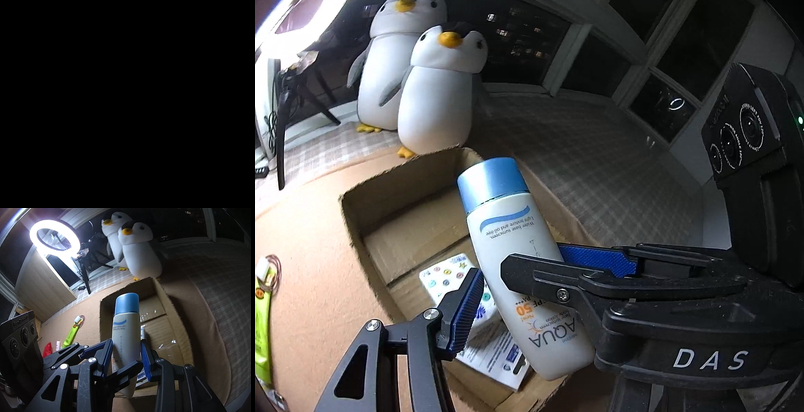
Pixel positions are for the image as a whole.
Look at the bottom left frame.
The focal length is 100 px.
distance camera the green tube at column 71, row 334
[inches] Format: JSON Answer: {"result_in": 14.1}
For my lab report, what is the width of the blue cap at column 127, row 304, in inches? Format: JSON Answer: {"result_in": 1.2}
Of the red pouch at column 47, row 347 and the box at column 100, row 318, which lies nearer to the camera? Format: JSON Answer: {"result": "box"}
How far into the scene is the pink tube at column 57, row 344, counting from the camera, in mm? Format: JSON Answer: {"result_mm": 374}
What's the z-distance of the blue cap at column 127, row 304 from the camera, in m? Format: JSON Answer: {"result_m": 0.116}
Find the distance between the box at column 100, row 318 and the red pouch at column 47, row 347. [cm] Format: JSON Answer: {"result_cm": 40.5}
